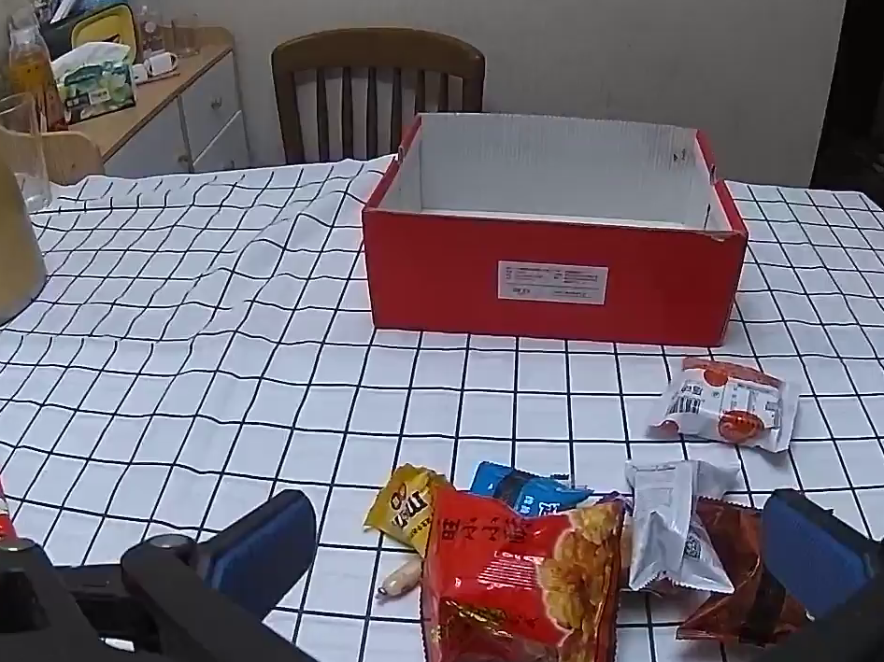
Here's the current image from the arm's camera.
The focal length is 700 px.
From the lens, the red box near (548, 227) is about 484 mm away.
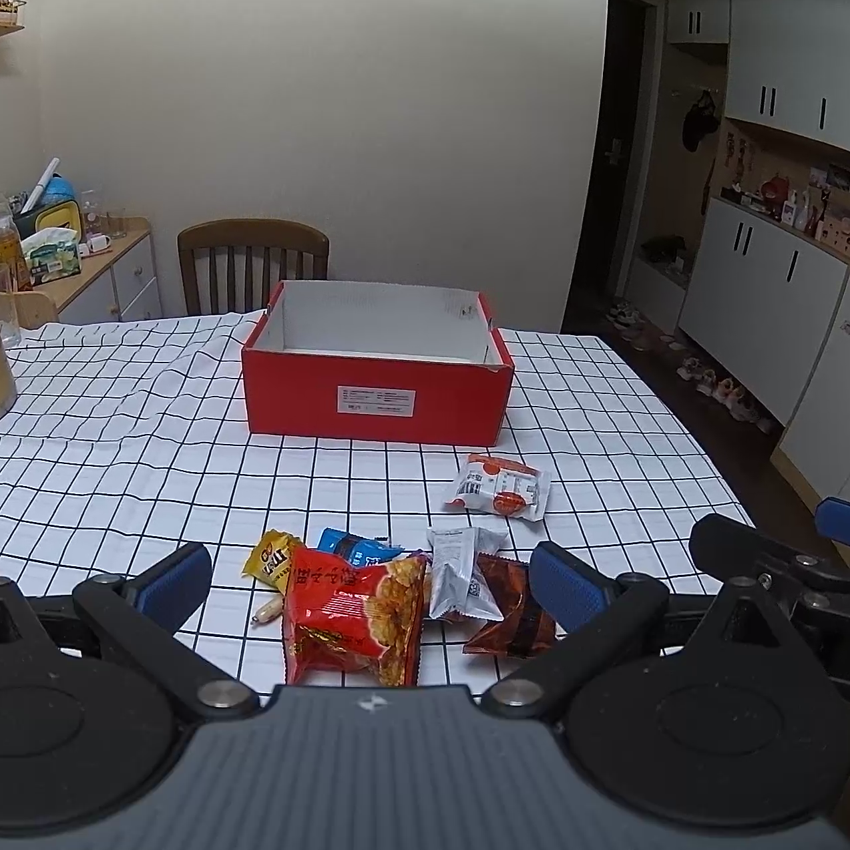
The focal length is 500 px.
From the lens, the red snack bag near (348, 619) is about 309 mm away.
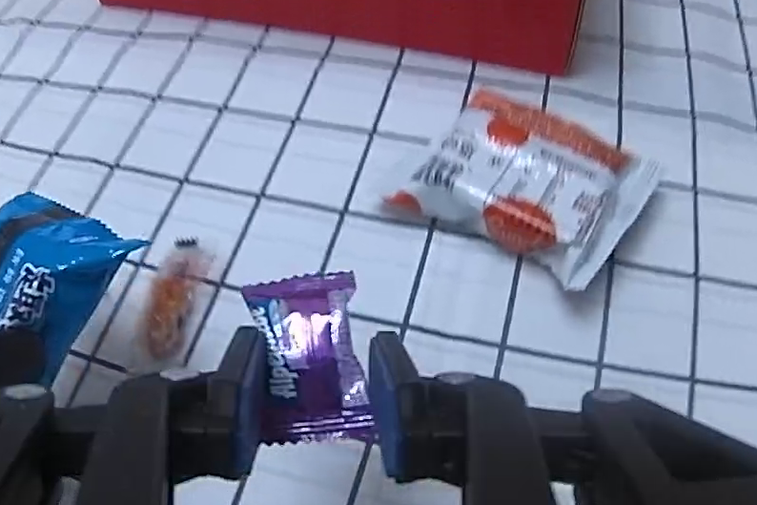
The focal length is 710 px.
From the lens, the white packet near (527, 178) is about 271 mm away.
